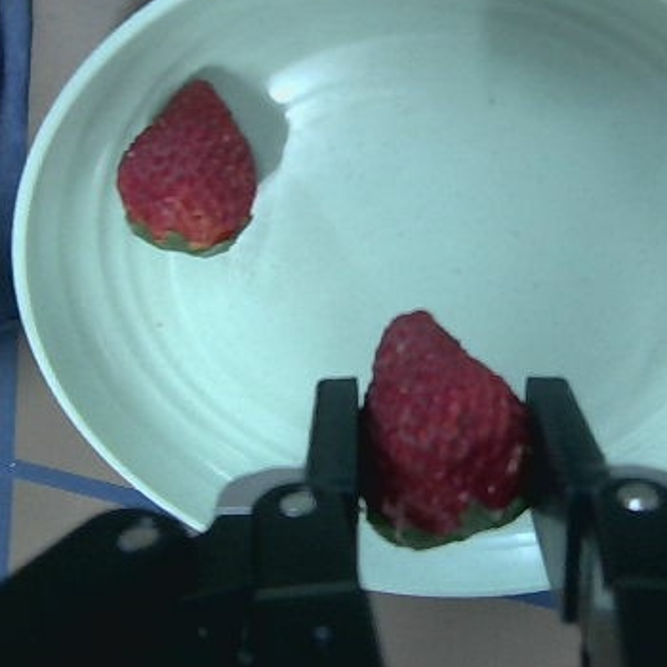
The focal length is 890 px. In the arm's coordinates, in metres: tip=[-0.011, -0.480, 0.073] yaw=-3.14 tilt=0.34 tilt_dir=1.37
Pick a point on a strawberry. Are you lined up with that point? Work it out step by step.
Strawberry: at (185, 176)
Going straight down, the gripper lands at: (445, 429)
Offset right in the picture ≈ -0.056 m
Offset up in the picture ≈ 0.025 m
Picture right, in the arm's axes = (cos(yaw), sin(yaw)) = (cos(-3.14), sin(-3.14)) = (-1.000, -0.002)
Picture up, in the arm's axes = (-sin(yaw), cos(yaw)) = (0.002, -1.000)
Move = offset right * picture right + offset up * picture up = -0.056 * (-1.000, -0.002) + 0.025 * (0.002, -1.000) = (0.056, -0.025) m
Target = tip + move = (-0.011, -0.480) + (0.056, -0.025) = (0.045, -0.505) m
Length of the move = sqrt(0.056^2 + (-0.025)^2) = 0.061 m
Lined up (within 0.02 m)? 0.061 >= 0.02, so no
